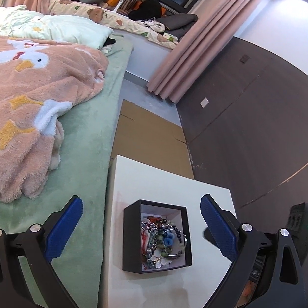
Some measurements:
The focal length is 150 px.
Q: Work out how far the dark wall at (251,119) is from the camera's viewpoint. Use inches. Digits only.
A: 34.7
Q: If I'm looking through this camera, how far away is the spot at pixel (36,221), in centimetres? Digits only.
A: 16.0
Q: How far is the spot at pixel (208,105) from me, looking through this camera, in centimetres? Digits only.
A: 132.4
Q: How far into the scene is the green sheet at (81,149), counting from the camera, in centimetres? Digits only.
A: 28.8
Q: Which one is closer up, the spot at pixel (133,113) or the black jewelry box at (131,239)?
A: black jewelry box at (131,239)
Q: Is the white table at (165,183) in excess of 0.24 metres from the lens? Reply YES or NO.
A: YES
